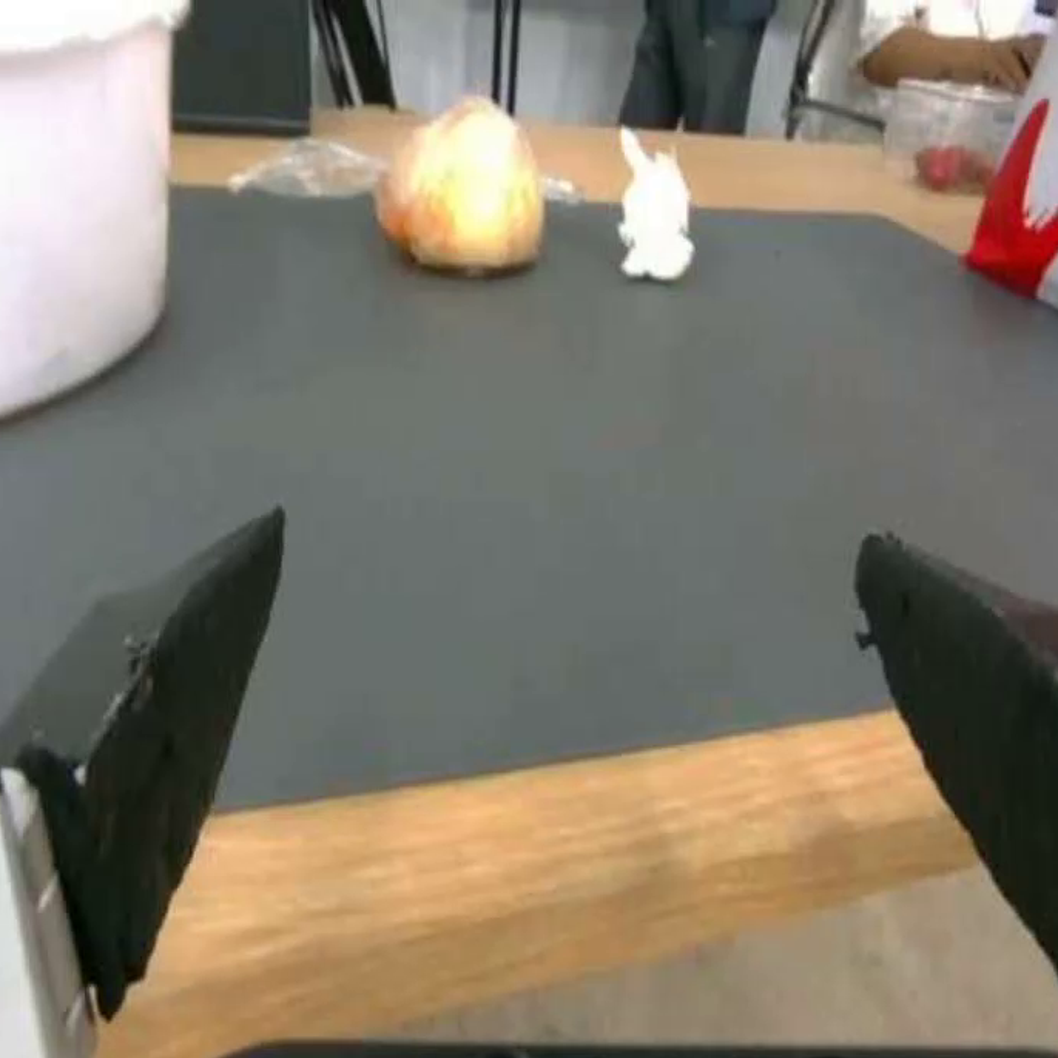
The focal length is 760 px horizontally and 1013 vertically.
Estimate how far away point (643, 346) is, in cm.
34.4
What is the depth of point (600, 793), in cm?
16.6
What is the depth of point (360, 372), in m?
0.296
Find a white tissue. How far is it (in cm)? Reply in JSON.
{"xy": [657, 198], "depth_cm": 39.8}
